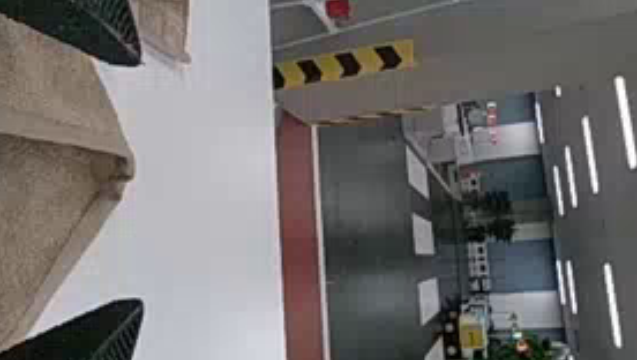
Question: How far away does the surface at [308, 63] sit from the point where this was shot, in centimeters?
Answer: 243.3 centimeters

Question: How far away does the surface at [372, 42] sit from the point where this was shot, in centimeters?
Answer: 232.4 centimeters

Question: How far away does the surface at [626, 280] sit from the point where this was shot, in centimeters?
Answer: 681.7 centimeters

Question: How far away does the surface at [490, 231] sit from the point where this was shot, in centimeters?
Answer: 1360.6 centimeters

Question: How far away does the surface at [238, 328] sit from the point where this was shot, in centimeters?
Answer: 52.2 centimeters

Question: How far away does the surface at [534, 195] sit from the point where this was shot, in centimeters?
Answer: 1330.5 centimeters

